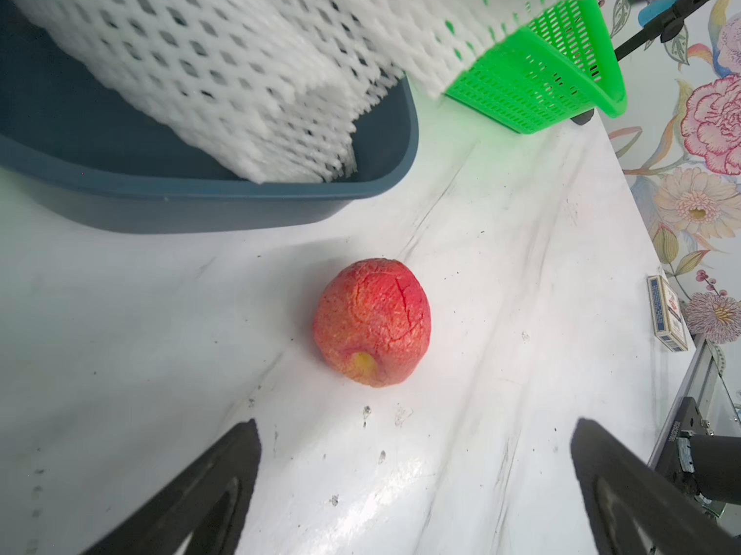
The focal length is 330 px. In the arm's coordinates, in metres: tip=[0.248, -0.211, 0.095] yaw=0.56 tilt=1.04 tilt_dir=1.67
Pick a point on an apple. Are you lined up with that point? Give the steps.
Apple: pixel (371, 322)
Where the gripper would land if it went straight down: (310, 427)
Error right in the image: about -0.001 m
Error up in the image: about 0.037 m
Image right, in the arm's axes = (cos(yaw), sin(yaw)) = (cos(0.56), sin(0.56)) = (0.847, 0.531)
Image up, in the arm's axes = (-sin(yaw), cos(yaw)) = (-0.531, 0.847)
Move = error right * image right + error up * image up = -0.001 * (0.847, 0.531) + 0.037 * (-0.531, 0.847) = (-0.020, 0.031) m
Target = tip + move = (0.248, -0.211) + (-0.020, 0.031) = (0.228, -0.180) m
Length of the move = sqrt((-0.020)^2 + 0.031^2) = 0.037 m
Lined up (within 0.02 m)? 0.037 >= 0.02, so no
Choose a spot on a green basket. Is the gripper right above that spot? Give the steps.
Green basket: pixel (552, 70)
Where the gripper would land if it went straight down: (310, 427)
Error right in the image: about 0.128 m
Error up in the image: about 0.232 m
Image right, in the arm's axes = (cos(yaw), sin(yaw)) = (cos(0.56), sin(0.56)) = (0.847, 0.531)
Image up, in the arm's axes = (-sin(yaw), cos(yaw)) = (-0.531, 0.847)
Move = error right * image right + error up * image up = 0.128 * (0.847, 0.531) + 0.232 * (-0.531, 0.847) = (-0.015, 0.264) m
Target = tip + move = (0.248, -0.211) + (-0.015, 0.264) = (0.233, 0.053) m
Length of the move = sqrt((-0.015)^2 + 0.264^2) = 0.264 m
Lined up (within 0.02 m)? 0.264 >= 0.02, so no
